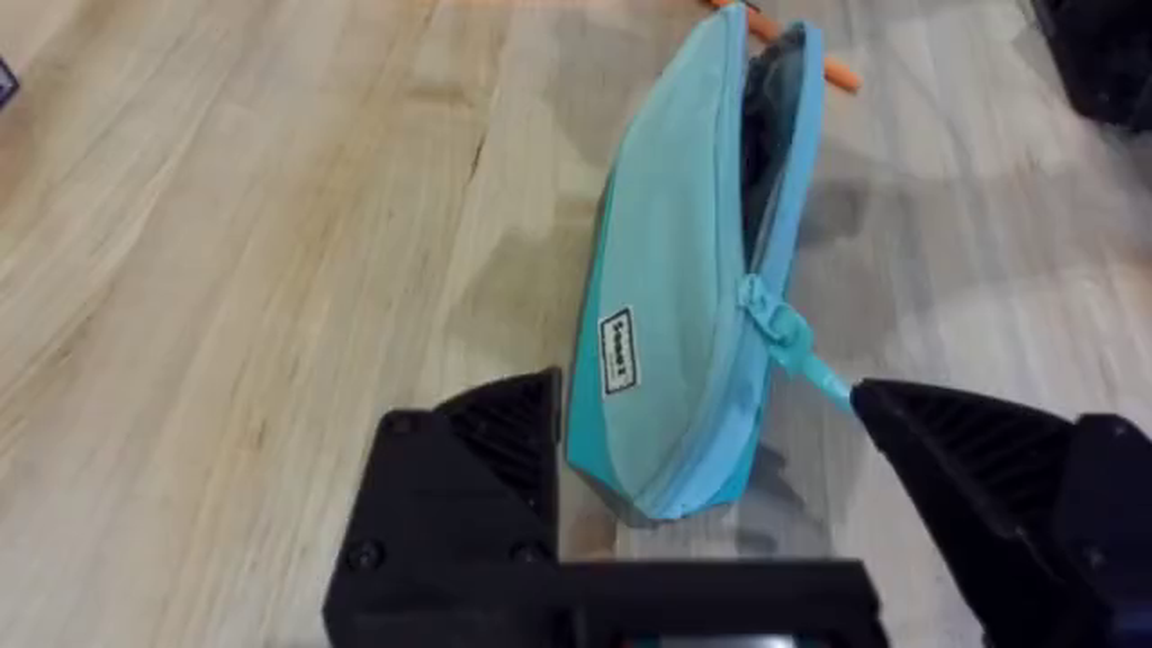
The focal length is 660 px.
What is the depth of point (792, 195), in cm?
22.6
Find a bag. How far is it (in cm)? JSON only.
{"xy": [686, 321], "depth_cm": 22.5}
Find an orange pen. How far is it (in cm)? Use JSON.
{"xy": [841, 78], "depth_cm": 41.7}
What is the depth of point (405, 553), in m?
0.107
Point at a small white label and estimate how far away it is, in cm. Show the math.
Position in the image: (618, 342)
Edge pixels: (613, 315), (622, 388)
Apparent span = √((622 − 613)² + (388 − 315)²) = 74 px
True span ≈ 3.0 cm
Distance from the camera = focal length × true span ÷ apparent span = 660 × 3.0 ÷ 74 = 26.8 cm
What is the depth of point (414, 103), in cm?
35.8
